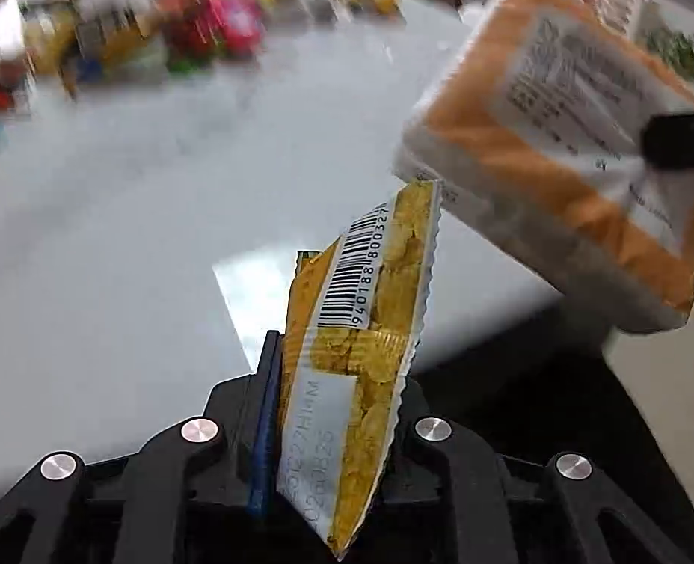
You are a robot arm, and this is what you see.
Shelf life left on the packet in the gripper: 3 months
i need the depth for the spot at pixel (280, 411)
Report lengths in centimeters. 9.0 cm
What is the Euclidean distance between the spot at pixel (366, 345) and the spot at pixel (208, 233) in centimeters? 18.7 cm
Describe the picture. A black gripper holds a yellow packet with a barcode near a white surface, with an orange and white package to the right and blurry colourful items in the background.
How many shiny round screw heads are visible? There are four shiny round screw heads.
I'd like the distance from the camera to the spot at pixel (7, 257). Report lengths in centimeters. 21.7 cm
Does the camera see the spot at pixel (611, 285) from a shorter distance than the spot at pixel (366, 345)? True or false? false
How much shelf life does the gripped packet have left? The gripped packet has 3 months of shelf life left.
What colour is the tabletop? The tabletop is white.
